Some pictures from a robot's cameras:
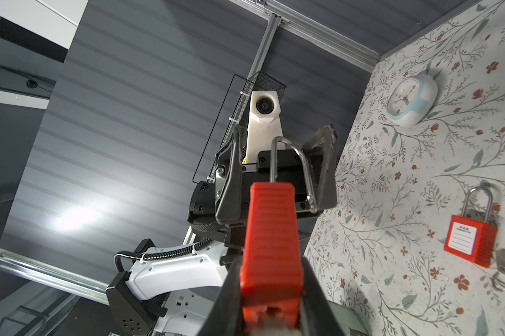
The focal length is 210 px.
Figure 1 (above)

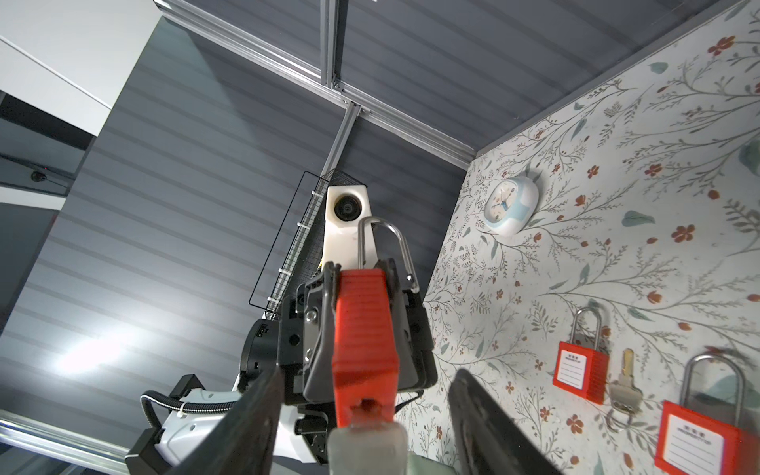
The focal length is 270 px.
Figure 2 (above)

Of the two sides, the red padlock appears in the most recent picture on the right.
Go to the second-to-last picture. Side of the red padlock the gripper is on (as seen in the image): left
